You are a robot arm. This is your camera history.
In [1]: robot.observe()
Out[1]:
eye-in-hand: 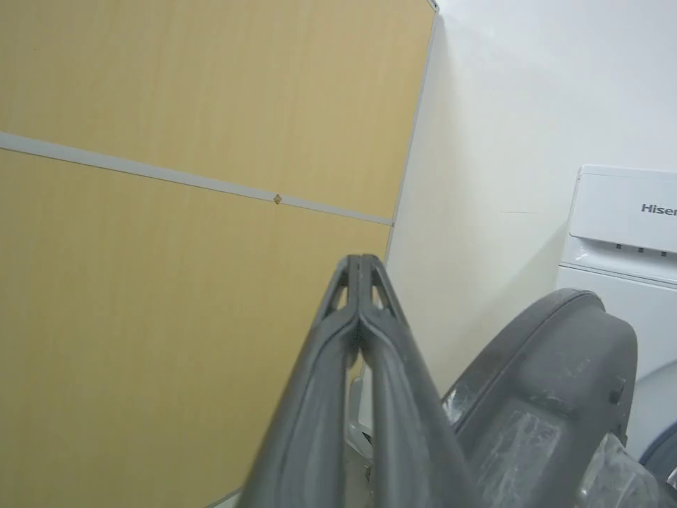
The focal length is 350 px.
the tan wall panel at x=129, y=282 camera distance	0.552 metres
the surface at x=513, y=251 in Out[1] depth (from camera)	0.885 metres
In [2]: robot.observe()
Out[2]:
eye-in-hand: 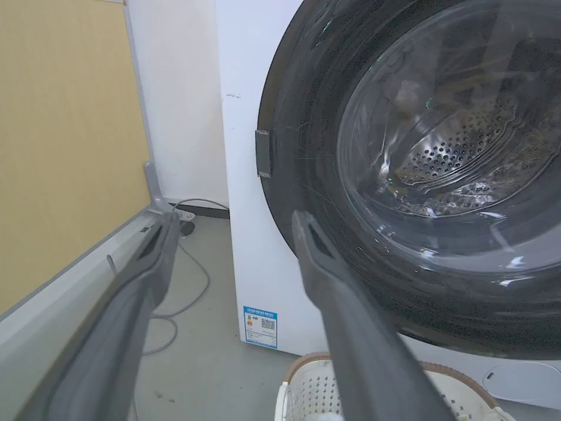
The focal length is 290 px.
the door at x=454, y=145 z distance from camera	0.395 metres
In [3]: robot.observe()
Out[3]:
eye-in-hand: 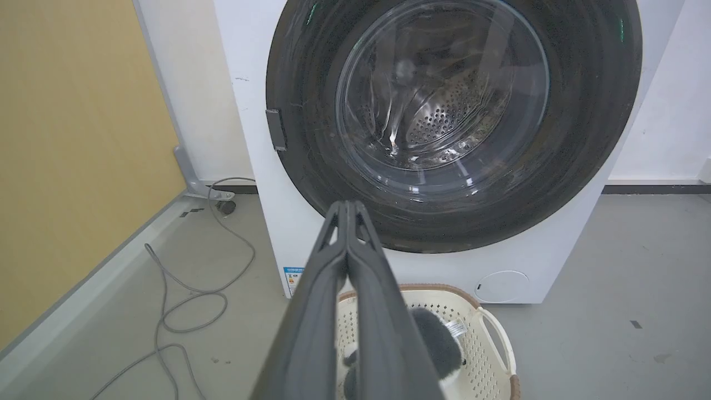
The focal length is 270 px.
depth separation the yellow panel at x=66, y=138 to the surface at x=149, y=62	0.223 metres
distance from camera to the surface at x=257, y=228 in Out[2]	0.472 metres
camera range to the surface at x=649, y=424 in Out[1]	0.370 metres
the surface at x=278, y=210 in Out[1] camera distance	0.740 metres
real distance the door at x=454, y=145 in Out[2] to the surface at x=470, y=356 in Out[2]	0.357 metres
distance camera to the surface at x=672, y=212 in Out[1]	0.357 metres
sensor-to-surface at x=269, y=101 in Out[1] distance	0.647 metres
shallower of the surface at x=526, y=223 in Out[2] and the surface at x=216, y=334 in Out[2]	the surface at x=526, y=223 in Out[2]
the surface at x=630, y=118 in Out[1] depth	0.707 metres
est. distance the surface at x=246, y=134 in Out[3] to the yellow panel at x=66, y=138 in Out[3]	0.573 metres
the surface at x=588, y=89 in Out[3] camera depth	0.336 metres
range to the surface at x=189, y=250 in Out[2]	0.978 metres
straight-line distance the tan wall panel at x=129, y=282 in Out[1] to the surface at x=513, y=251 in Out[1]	0.852 metres
